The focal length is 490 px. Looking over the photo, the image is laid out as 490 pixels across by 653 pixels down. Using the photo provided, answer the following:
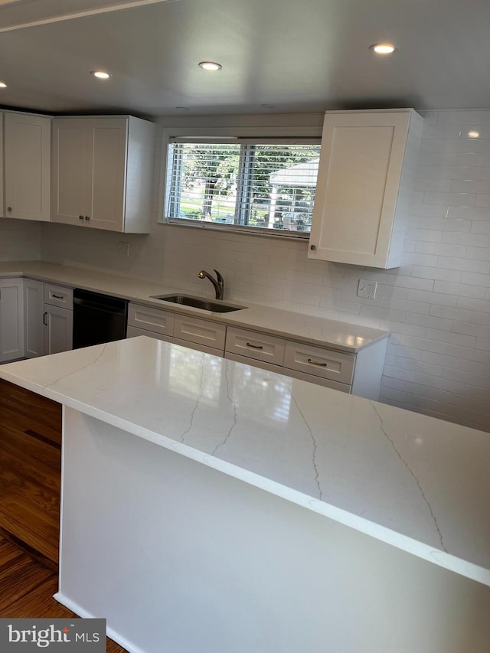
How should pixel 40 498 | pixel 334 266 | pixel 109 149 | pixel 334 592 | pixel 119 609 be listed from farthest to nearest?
pixel 109 149 > pixel 334 266 > pixel 40 498 > pixel 119 609 > pixel 334 592

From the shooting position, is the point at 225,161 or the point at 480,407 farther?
the point at 225,161

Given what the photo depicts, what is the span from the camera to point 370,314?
325 centimetres

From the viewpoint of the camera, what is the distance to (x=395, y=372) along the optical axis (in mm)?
3201

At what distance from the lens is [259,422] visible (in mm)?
1438

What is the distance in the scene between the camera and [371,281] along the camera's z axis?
3.21 meters

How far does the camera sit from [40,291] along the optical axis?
4242 millimetres

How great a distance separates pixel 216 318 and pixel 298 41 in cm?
166

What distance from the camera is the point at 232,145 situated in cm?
372

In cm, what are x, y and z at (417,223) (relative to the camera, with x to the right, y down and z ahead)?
(107, -64, 302)

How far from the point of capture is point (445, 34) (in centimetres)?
180

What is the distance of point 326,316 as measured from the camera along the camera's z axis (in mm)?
3420

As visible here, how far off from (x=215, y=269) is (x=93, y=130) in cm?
156

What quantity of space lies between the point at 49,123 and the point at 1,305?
5.43 ft

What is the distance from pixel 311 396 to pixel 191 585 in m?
0.72

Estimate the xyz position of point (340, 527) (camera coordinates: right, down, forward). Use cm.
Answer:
(24, 51, 123)

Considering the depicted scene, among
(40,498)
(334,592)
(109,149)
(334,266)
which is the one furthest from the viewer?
(109,149)

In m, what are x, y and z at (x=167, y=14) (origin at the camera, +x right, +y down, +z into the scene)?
(-0.30, -1.19, 1.85)

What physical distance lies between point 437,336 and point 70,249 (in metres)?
3.55

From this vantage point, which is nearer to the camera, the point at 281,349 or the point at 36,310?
the point at 281,349

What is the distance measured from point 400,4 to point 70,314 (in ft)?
10.8

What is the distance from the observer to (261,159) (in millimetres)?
3613

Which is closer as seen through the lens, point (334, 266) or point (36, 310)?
point (334, 266)
